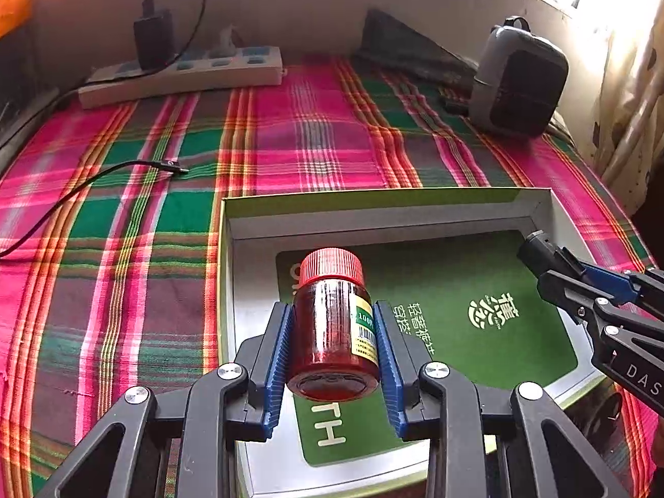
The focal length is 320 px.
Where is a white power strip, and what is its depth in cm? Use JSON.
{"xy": [254, 65], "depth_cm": 30.9}
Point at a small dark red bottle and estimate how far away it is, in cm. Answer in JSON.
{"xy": [334, 349], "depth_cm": 9.2}
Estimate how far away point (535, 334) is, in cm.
16.5
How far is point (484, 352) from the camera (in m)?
0.155
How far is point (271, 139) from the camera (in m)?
0.250
